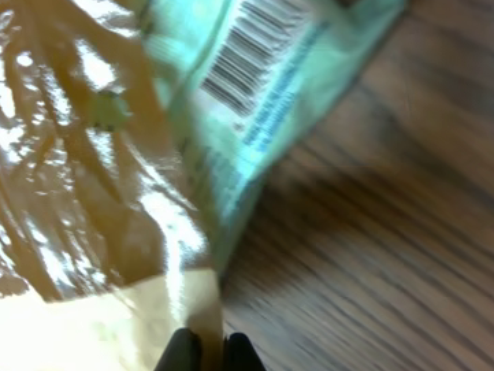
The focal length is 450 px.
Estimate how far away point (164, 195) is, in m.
0.097
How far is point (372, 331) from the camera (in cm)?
11.5
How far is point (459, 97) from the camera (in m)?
0.091
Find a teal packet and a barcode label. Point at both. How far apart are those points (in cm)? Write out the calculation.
Teal packet: at (260, 49), depth: about 8.3 cm
Barcode label: at (270, 21), depth: about 8.1 cm
Difference across the image: about 0.5 cm
Depth difference = 8.3 - 8.1 = 0.2 cm
Straight-line distance = sqrt(difference across the image^2 + depth difference^2) = sqrt(0.5^2 + 0.2^2) = 0.5 cm
